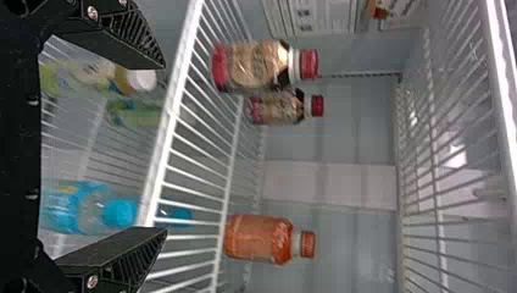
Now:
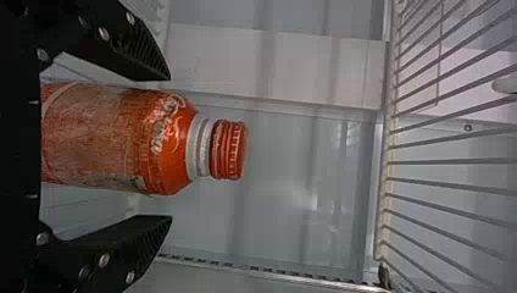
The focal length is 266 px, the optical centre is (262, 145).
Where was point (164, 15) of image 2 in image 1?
[262, 156]
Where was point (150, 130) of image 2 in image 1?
[277, 237]
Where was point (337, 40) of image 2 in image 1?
[364, 167]
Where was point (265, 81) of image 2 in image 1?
[322, 193]
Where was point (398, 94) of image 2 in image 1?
[405, 201]
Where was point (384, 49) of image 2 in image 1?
[395, 171]
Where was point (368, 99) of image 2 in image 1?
[388, 203]
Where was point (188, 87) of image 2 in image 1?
[277, 197]
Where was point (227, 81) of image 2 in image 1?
[299, 193]
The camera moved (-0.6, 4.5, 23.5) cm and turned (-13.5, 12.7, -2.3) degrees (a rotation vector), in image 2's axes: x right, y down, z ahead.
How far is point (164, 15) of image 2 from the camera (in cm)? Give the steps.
Match in image 1: (262, 156)
Lens distortion: small
Without the rotation = (262, 156) rotated by (13.5, -12.7, 2.3) degrees = (202, 91)
Disparity in y = 91 - 15 = 76 px
Pixels from centre = 91 - 145 = -54 px
Depth = (focal length × move down - pixels from centre × move ahead) / disparity = (266 × 4.5 - (-54) × 23.5) / 76 = (1197 - (-1269)) / 76 = 2466 / 76 = 32.4 cm
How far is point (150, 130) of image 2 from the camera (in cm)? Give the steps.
Match in image 1: (277, 237)
Lens distortion: small
Without the rotation = (277, 237) rotated by (13.5, -12.7, 2.3) degrees = (216, 171)
Disparity in x = 216 - 150 = 66 px
Pixels from centre = 216 - 262 = -46 px
Depth = (focal length × move right - pixels from centre × move ahead) / disparity = (266 × (-0.6) - (-46) × 23.5) / 66 = (-159.6 - (-1081)) / 66 = 921.4 / 66 = 14.0 cm
